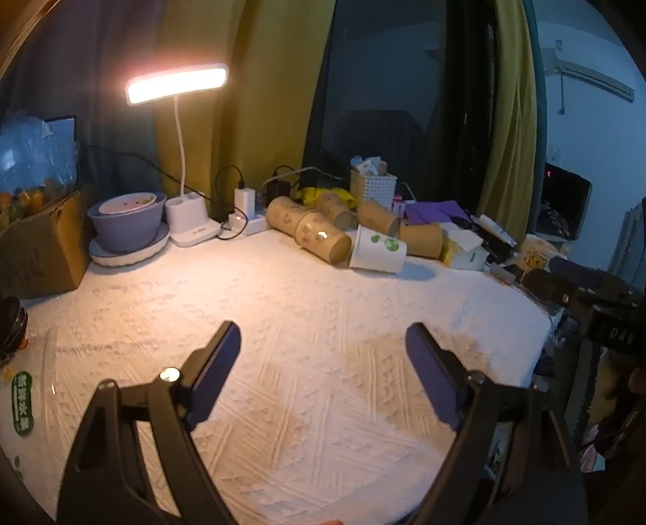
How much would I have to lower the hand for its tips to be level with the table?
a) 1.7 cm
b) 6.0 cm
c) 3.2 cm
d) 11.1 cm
d
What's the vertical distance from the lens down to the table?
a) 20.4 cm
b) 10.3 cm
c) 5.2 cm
a
